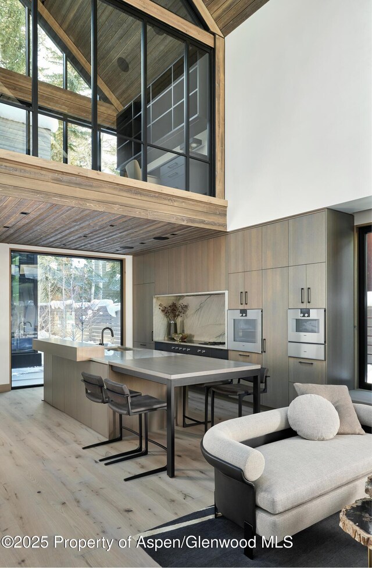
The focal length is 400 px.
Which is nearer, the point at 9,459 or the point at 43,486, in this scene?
the point at 43,486

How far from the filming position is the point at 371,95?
12.7 ft

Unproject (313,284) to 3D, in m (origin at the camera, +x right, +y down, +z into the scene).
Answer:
(1.44, 0.01, 4.45)

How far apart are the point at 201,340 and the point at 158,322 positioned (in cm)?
102

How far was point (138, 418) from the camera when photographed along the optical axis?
425 cm

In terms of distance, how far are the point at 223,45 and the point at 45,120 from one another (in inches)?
119

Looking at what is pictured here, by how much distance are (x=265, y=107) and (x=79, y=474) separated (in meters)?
4.62

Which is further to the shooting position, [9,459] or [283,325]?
[283,325]

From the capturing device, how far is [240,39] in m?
5.49

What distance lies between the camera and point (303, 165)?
456 cm

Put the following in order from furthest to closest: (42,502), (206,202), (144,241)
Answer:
(144,241) > (206,202) > (42,502)

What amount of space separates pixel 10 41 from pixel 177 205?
265 centimetres

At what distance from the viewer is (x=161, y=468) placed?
3.24 metres

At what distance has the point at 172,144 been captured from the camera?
20.9 ft

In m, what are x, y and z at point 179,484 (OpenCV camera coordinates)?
(-0.05, 1.51, 2.99)

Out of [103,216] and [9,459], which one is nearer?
[9,459]

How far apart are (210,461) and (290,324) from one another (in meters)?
2.71

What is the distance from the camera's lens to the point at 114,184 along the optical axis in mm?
4535

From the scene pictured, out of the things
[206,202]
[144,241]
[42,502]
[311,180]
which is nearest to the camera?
[42,502]

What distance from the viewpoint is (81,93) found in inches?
201

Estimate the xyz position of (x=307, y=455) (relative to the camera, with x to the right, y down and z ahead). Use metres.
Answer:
(0.75, 1.06, 2.45)

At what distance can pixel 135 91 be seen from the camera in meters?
6.20

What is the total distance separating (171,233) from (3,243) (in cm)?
296
